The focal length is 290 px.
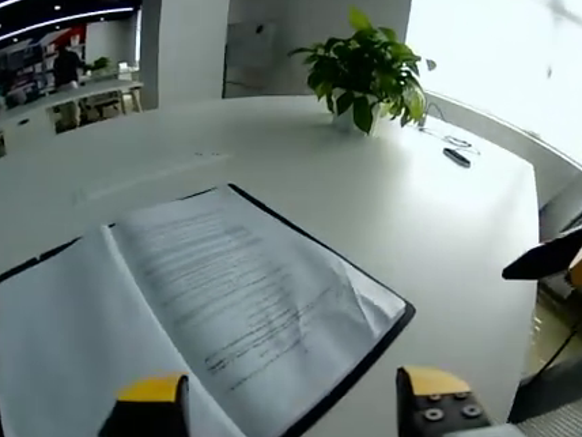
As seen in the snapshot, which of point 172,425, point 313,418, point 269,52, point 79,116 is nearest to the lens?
point 172,425

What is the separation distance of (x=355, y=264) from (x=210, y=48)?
2.949 metres

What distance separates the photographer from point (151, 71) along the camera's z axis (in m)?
2.283

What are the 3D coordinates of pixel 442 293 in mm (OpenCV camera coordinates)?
(171, 81, 282)

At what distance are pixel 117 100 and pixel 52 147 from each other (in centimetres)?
331.5

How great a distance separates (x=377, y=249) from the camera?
336 mm

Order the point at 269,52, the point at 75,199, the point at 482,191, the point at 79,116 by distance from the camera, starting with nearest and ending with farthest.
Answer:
the point at 75,199 → the point at 482,191 → the point at 269,52 → the point at 79,116

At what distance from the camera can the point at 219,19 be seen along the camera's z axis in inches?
92.47

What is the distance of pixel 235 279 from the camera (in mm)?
256

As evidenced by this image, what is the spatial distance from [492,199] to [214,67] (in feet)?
9.479

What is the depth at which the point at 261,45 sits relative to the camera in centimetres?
283.1

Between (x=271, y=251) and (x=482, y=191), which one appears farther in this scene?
(x=482, y=191)

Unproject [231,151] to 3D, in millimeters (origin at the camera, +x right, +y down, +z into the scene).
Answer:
(-120, -137, 567)

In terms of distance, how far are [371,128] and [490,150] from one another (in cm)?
83.7

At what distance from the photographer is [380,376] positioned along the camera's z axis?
0.194 metres

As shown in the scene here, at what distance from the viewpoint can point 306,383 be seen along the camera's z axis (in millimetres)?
176

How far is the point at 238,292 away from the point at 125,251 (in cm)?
13.5

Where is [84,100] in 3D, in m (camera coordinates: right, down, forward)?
(-2.881, -1.750, 3.029)

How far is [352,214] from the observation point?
40.2 cm

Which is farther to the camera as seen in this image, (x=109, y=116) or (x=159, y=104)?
(x=109, y=116)

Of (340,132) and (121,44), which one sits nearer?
(340,132)

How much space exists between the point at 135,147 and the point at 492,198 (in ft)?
2.763

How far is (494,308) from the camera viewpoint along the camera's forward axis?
0.871 feet
